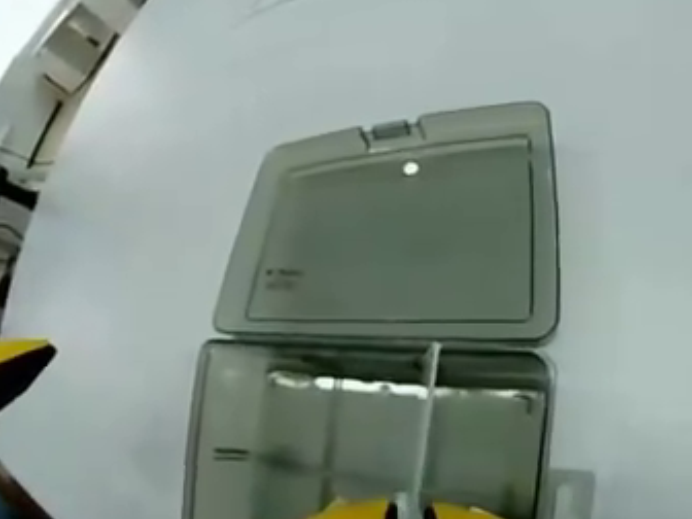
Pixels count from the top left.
Let me know whether the point at column 476, row 239 is farther from the camera than 400mm. Answer in JSON.
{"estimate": false}
Let me know whether the point at column 301, row 75 is farther from the camera than 700mm. Answer in JSON.
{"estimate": false}
Let me know whether the point at column 445, row 427 is farther from the camera than 130mm. Answer in JSON.
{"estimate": true}
Let me know whether the point at column 608, row 274 is farther from the camera than 400mm. Answer in JSON.
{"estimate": false}
Let me know whether the point at column 550, row 87 is farther from the camera than 490mm. Answer in JSON.
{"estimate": false}
